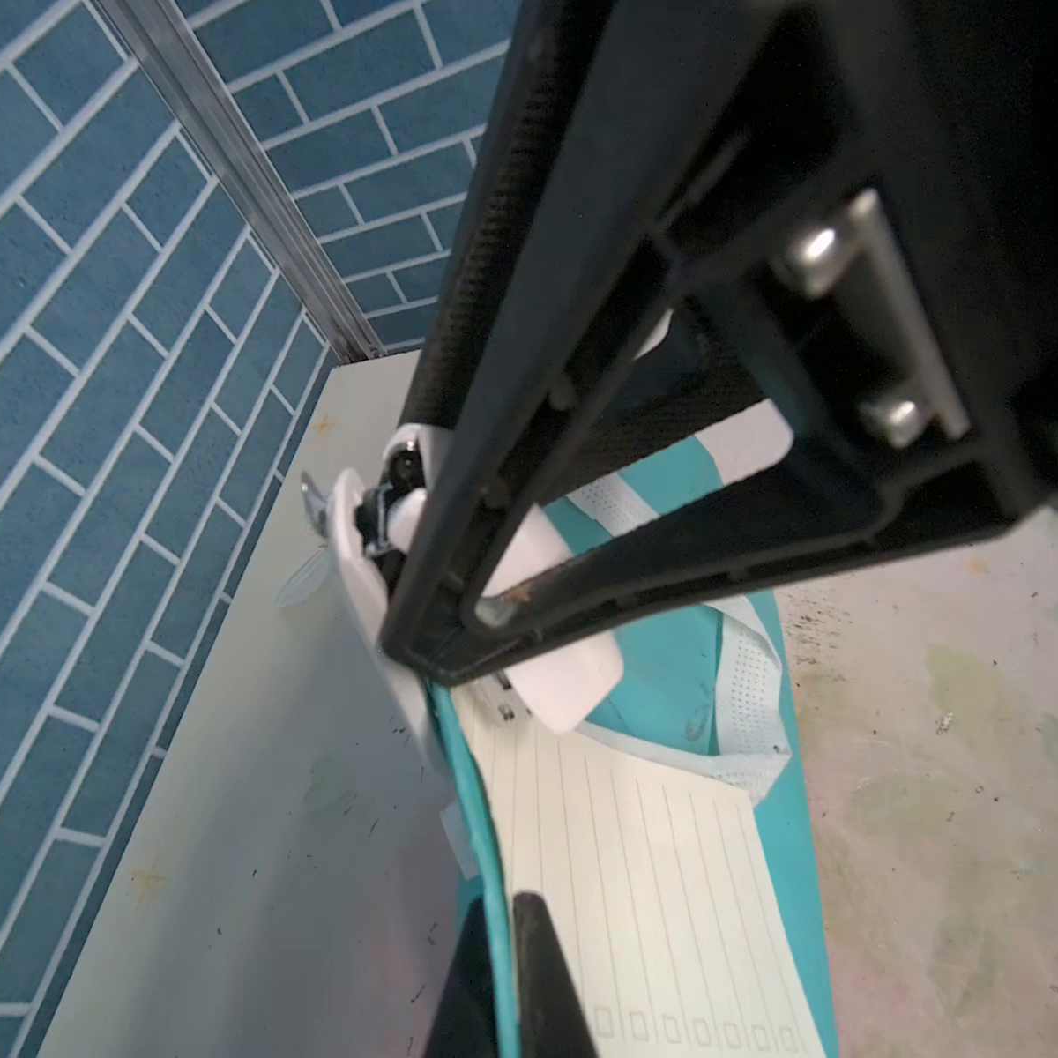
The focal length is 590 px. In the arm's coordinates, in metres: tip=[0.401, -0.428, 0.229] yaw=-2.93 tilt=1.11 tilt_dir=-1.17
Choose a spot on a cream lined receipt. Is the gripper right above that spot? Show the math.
Cream lined receipt: pixel (659, 871)
Spot straight below the gripper: (684, 967)
Offset right in the picture ≈ 0.019 m, ignoring height (the point only appears left of the landing spot because of the viewpoint)
Offset up in the picture ≈ 0.010 m
Picture right, in the arm's axes = (cos(yaw), sin(yaw)) = (cos(-2.93), sin(-2.93)) = (-0.978, -0.210)
Picture up, in the arm's axes = (-sin(yaw), cos(yaw)) = (0.210, -0.978)
Move = offset right × picture right + offset up × picture up = 0.019 × (-0.978, -0.210) + 0.010 × (0.210, -0.978) = (-0.016, -0.014) m
Target = tip + move = (0.401, -0.428) + (-0.016, -0.014) = (0.385, -0.442) m
Length of the move = √((-0.016)² + (-0.014)²) = 0.021 m
Lined up (within 0.02 m)? 0.021 ≥ 0.02, so no
